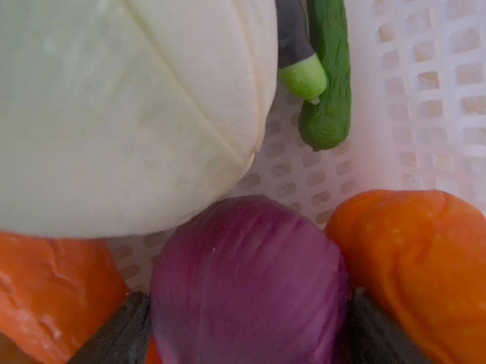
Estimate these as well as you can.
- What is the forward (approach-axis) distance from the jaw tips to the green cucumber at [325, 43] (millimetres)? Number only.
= 61
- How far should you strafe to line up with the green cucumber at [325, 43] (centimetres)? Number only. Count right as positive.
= 3
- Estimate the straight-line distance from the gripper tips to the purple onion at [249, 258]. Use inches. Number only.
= 1
